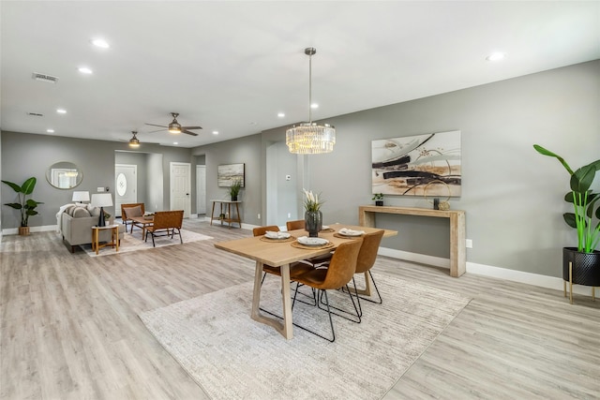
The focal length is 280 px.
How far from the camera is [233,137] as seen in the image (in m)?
8.05

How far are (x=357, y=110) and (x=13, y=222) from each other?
8.99 m

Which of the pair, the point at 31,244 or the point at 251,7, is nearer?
the point at 251,7

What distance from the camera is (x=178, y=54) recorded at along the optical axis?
2.89m

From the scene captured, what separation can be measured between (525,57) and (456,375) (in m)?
3.22

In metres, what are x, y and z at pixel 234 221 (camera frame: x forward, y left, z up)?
(8.02, 1.87, -0.62)

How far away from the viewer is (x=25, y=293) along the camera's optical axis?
3271 mm

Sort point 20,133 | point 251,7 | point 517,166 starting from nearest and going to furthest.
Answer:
1. point 251,7
2. point 517,166
3. point 20,133

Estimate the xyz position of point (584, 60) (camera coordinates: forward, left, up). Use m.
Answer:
(3.09, -3.14, 1.54)

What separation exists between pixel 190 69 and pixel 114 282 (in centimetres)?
289

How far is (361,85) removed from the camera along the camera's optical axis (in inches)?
150

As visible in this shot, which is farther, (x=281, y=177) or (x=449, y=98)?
(x=281, y=177)

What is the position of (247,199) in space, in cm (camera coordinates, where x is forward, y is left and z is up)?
(791, 147, 3)

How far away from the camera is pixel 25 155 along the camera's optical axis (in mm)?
7320

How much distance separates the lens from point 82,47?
2.70m

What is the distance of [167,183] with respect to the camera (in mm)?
9703

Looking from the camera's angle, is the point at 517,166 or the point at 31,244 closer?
the point at 517,166

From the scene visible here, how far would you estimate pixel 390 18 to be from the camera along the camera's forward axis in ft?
7.44

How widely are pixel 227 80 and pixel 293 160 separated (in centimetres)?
432

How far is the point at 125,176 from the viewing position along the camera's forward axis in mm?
10594

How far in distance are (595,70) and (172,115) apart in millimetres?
5995

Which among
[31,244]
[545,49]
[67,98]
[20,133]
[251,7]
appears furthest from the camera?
[20,133]

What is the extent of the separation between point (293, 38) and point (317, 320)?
2625mm
